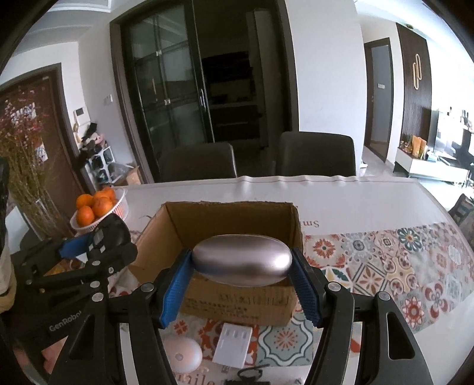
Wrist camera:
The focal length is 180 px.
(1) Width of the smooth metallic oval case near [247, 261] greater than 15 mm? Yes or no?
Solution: yes
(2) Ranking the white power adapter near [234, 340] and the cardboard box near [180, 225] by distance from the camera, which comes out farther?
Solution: Looks like the cardboard box.
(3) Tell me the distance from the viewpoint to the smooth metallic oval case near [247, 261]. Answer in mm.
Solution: 97 mm from the camera.
